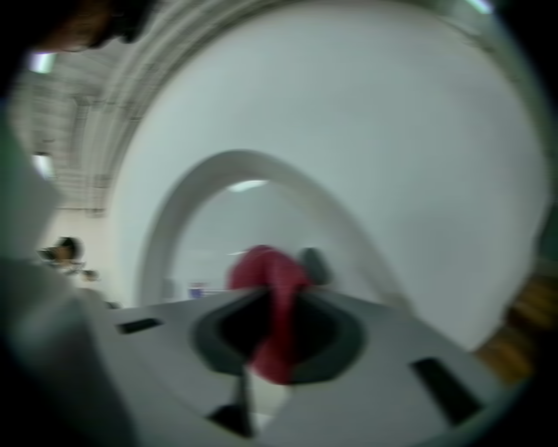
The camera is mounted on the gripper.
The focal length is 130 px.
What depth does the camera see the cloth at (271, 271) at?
10.7 cm, roughly.
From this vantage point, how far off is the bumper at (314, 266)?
It's roughly 11.5 cm from the lens.
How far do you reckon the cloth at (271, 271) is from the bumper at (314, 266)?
Somewhere around 3.9 cm.
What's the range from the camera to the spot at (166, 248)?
I'd estimate 20.8 cm.
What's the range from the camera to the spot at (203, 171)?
The camera is 18.2 cm from the spot at (203, 171).
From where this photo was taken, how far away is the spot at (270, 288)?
I'd estimate 9.5 cm.
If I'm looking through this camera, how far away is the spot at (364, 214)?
Roughly 12.4 cm.
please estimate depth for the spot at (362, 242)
It's about 11.7 cm away.
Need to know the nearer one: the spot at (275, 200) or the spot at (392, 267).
That's the spot at (392, 267).
